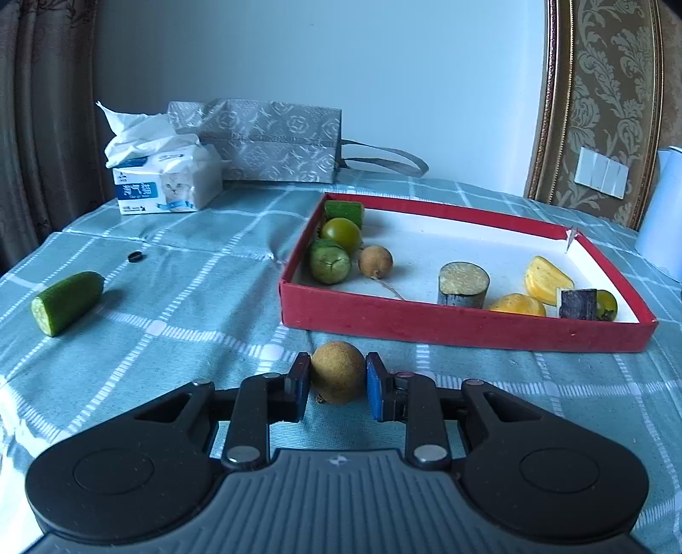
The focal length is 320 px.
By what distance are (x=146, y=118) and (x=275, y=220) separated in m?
0.222

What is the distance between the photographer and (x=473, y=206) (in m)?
0.453

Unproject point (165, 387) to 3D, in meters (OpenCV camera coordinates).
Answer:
(-0.096, 0.058, 0.153)

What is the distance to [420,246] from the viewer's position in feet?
1.012

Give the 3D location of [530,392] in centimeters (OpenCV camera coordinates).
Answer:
(11.8, 6.7, 16.3)

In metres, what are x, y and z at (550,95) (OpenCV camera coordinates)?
(0.452, -0.401, 0.477)

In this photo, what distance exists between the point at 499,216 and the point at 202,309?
1.062 feet

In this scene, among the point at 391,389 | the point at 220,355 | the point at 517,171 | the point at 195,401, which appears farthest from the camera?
the point at 517,171

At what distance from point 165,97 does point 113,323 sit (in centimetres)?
80.2

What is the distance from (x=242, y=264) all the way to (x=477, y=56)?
2.318ft

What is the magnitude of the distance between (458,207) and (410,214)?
56mm

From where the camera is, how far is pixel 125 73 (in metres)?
0.635

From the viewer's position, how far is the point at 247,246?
29.2 centimetres

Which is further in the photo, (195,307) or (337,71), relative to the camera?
(337,71)

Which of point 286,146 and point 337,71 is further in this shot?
point 337,71

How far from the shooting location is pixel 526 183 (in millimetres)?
606

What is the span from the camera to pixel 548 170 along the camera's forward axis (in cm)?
57.0

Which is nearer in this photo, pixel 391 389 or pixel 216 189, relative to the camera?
pixel 391 389

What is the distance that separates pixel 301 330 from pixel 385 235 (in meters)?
0.163

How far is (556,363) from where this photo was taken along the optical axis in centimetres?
18.3

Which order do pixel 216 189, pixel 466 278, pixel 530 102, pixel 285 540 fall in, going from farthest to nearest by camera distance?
pixel 530 102 > pixel 216 189 > pixel 466 278 > pixel 285 540

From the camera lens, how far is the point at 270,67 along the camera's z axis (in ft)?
2.073

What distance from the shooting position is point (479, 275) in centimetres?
20.4
